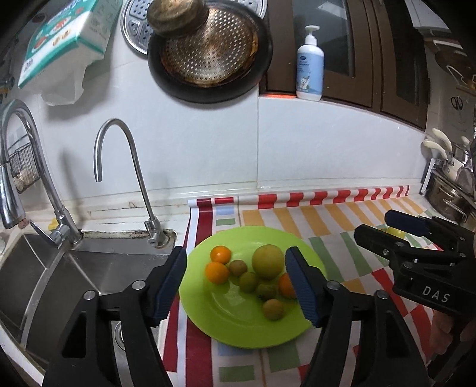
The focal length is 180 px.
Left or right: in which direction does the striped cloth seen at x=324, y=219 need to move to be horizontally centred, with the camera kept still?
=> Left
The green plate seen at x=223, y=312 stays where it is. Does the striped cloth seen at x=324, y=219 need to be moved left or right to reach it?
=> Left
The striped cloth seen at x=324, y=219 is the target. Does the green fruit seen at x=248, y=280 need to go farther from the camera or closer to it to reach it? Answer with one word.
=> Farther
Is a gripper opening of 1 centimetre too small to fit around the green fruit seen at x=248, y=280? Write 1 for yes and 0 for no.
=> 1
